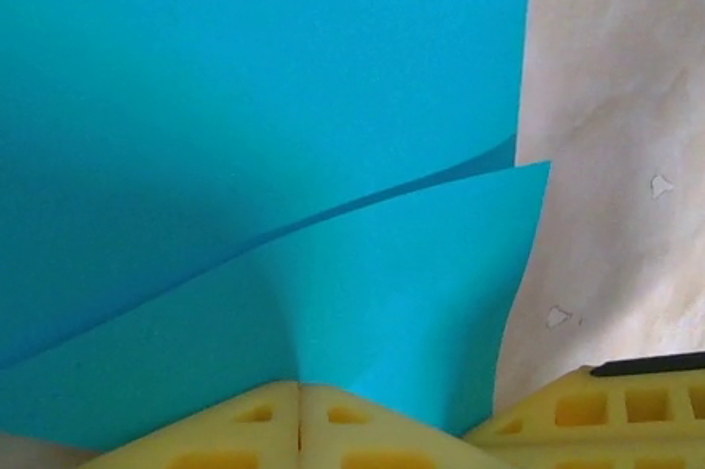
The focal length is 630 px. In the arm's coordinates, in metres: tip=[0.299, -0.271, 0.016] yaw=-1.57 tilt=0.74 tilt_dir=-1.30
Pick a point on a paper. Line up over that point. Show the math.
Paper: pixel (193, 39)
Spot straight below the gripper: (295, 413)
Offset right in the picture ≈ -0.016 m
Offset up in the picture ≈ 0.055 m
Picture right, in the arm's axes = (cos(yaw), sin(yaw)) = (cos(-1.57), sin(-1.57)) = (0.001, -1.000)
Picture up, in the arm's axes = (-sin(yaw), cos(yaw)) = (1.000, 0.001)
Move = offset right × picture right + offset up × picture up = -0.016 × (0.001, -1.000) + 0.055 × (1.000, 0.001) = (0.055, 0.016) m
New position = tip + move = (0.299, -0.271) + (0.055, 0.016) = (0.354, -0.255) m
Distance to move = √(0.055² + 0.016²) = 0.057 m
Lined up before the move (within 0.02 m)? 0.057 ≥ 0.02, so no
